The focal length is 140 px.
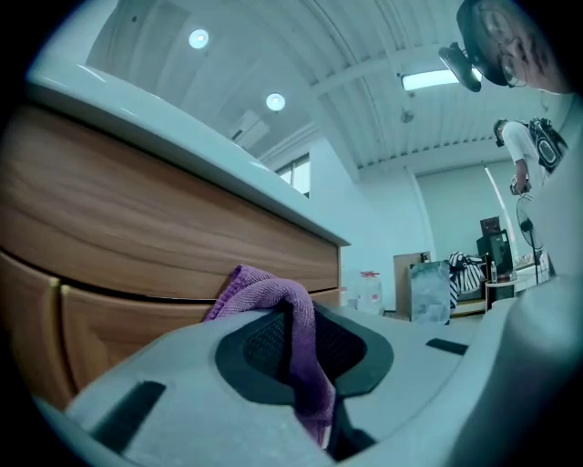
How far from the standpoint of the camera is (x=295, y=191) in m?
0.123

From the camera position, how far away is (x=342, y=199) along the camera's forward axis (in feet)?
9.743

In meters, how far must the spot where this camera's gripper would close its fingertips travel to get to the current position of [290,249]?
0.047

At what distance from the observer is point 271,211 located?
0.377 feet

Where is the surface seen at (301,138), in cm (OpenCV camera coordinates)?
(13.0, -334.8, 417.7)

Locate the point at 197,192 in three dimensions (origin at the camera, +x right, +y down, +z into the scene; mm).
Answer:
(-59, -25, 69)

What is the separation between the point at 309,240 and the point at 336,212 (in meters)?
2.980

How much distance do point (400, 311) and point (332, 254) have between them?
8.068 feet

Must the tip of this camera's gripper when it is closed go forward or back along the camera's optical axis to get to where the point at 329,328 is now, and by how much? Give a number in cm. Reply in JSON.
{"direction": "back", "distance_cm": 3.2}

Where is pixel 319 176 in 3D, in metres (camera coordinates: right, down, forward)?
(0.599, -1.599, 3.554)

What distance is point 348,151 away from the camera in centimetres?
212.6

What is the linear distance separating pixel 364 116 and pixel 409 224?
1932mm

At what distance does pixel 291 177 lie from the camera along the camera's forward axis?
4.694 meters

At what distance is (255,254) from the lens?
0.323 ft

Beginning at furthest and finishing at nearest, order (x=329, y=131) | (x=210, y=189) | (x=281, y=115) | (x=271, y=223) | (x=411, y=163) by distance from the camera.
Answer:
(x=281, y=115) → (x=411, y=163) → (x=329, y=131) → (x=271, y=223) → (x=210, y=189)

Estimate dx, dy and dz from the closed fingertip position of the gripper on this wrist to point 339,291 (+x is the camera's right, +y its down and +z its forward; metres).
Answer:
(0.062, 0.040, 0.105)

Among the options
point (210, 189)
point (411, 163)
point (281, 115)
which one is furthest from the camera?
point (281, 115)

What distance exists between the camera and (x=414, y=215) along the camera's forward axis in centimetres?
198.3

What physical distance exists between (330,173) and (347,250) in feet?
6.702

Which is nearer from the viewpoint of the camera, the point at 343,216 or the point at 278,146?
the point at 343,216

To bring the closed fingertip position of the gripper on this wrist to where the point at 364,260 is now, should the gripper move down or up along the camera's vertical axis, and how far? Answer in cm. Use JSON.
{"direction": "down", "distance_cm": 40.6}

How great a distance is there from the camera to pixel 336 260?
0.223 metres

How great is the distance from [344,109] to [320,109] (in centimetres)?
45.9

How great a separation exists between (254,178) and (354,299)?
1.999 meters

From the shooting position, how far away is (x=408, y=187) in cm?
213.5

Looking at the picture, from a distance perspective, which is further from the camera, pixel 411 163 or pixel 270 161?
pixel 270 161

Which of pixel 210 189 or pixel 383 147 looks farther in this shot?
pixel 383 147
